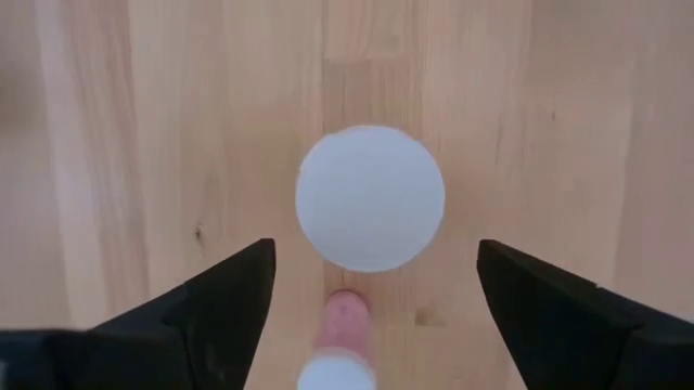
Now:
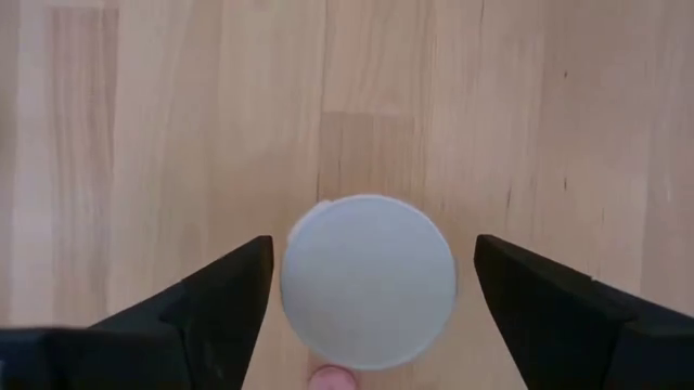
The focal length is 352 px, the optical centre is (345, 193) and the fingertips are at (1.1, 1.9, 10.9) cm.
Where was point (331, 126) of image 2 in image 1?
[333, 72]
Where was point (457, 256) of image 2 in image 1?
[447, 183]
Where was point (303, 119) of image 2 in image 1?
[306, 67]
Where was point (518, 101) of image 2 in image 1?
[509, 37]
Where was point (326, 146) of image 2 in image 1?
[329, 92]
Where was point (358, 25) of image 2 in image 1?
out of view
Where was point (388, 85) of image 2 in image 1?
[384, 28]
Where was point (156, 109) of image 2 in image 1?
[169, 64]
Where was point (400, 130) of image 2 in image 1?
[397, 71]
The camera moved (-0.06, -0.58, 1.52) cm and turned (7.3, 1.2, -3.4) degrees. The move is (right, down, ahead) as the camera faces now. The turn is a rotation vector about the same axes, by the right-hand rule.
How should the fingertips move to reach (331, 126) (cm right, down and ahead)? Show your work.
Same point in image 1: (333, 72)
Lens distortion: small
Corrected for the turn = (333, 72) rotated by (-7.3, -1.2, 3.4) degrees = (332, 120)
Parallax in y = 120 − 126 = -6 px, too small to triangulate
Estimated depth ≈ 15.1 cm
Right of the camera = (x − centre x) × depth / focal length = (331 − 345) × 15.1 / 352 = -0.6 cm
Down from the camera = (y − centre y) × depth / focal length = (126 − 193) × 15.1 / 352 = -2.9 cm
Offset = (right, down, depth) − fingertips = (-0.6, -2.9, 15.1) − (1.1, 1.9, 10.9) = (-1.7, -4.8, 4.2) cm
Would the fingertips close on that exact spot? no
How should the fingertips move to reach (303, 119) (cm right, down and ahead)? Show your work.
Same point in image 1: (306, 67)
Lens distortion: small
Corrected for the turn = (306, 67) rotated by (-7.3, -1.2, 3.4) degrees = (306, 113)
Parallax in y = 113 − 119 = -6 px, too small to triangulate
Estimated depth ≈ 15.2 cm
Right of the camera = (x − centre x) × depth / focal length = (303 − 345) × 15.2 / 352 = -1.8 cm
Down from the camera = (y − centre y) × depth / focal length = (119 − 193) × 15.2 / 352 = -3.2 cm
Offset = (right, down, depth) − fingertips = (-1.8, -3.2, 15.2) − (1.1, 1.9, 10.9) = (-2.9, -5.1, 4.3) cm
Would the fingertips close on that exact spot? no
